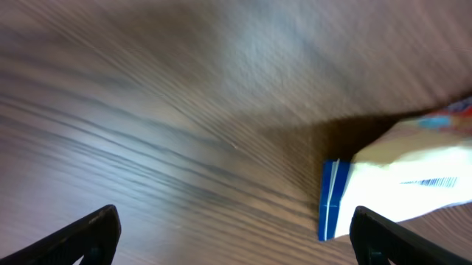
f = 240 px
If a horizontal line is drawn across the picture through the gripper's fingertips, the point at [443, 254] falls below it.
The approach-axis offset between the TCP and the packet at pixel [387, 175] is 7 cm.
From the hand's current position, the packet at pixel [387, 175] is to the right.
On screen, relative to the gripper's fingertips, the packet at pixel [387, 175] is higher.
